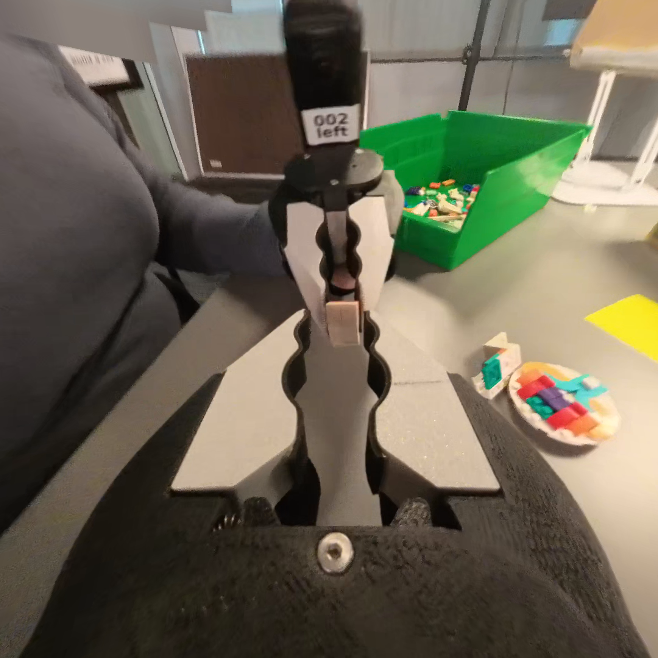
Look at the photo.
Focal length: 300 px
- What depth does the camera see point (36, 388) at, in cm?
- about 17.8cm
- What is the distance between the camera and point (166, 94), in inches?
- about 104.0in
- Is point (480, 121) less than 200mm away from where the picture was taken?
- no
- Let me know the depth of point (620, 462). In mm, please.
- about 176mm
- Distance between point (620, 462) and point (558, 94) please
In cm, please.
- about 303.2cm
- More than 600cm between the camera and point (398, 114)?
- no
